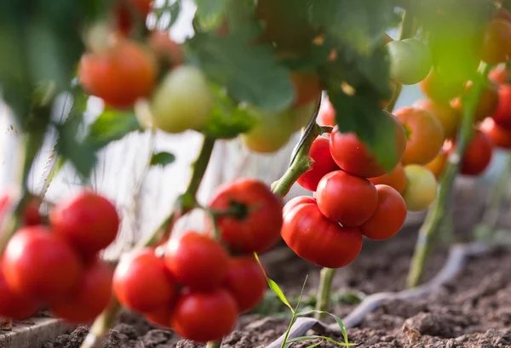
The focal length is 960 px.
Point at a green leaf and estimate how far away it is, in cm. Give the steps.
Location: (244, 68)
Edge pixels: (195, 36), (292, 99)
Size in pixels = sqrt((292 - 195)^2 + (99 - 36)^2) = 116 px
True size ≈ 10.5 cm
Depth = focal length * true size / size in pixels = 960 * 10.5 / 116 = 86.9 cm
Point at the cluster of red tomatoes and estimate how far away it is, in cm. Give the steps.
Location: (205, 267)
Edge pixels: (147, 318), (280, 202)
Size in pixels = sqrt((280 - 147)^2 + (318 - 202)^2) = 176 px
True size ≈ 16.6 cm
Depth = focal length * true size / size in pixels = 960 * 16.6 / 176 = 90.5 cm
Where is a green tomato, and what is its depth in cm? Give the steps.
Location: (181, 100)
Edge pixels: (165, 131), (198, 69)
Size in pixels = sqrt((198 - 165)^2 + (131 - 69)^2) = 70 px
True size ≈ 6.2 cm
Depth = focal length * true size / size in pixels = 960 * 6.2 / 70 = 85.0 cm
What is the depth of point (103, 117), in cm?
95.5
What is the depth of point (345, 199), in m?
1.132
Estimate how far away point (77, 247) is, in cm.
87.1
